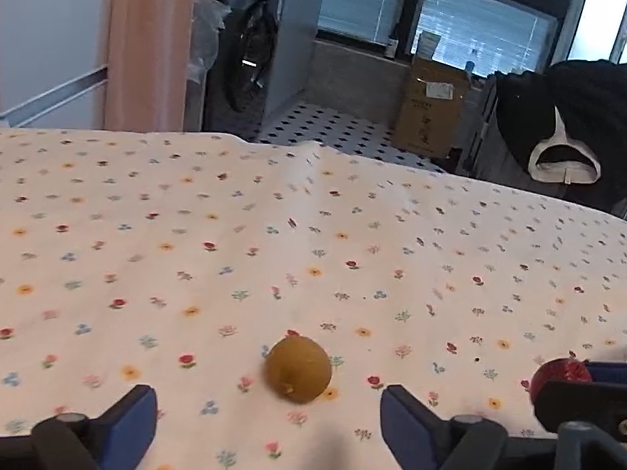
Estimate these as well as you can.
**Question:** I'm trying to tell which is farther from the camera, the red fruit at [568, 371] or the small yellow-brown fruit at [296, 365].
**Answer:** The small yellow-brown fruit

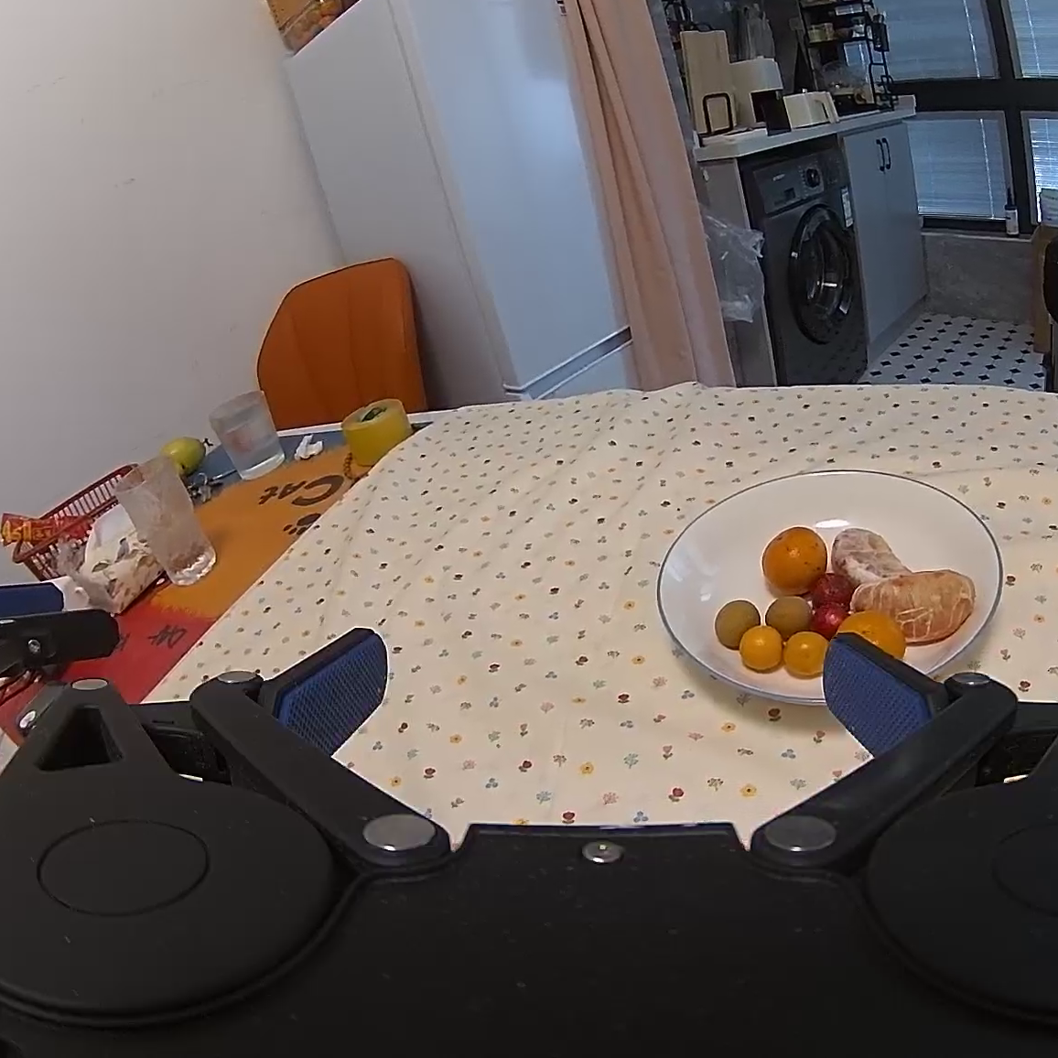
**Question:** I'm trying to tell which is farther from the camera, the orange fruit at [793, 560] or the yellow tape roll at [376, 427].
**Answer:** The yellow tape roll

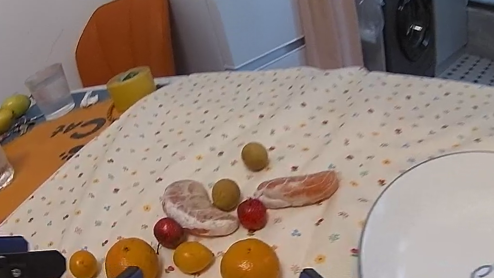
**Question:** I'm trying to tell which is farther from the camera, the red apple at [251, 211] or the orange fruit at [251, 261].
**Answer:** The red apple

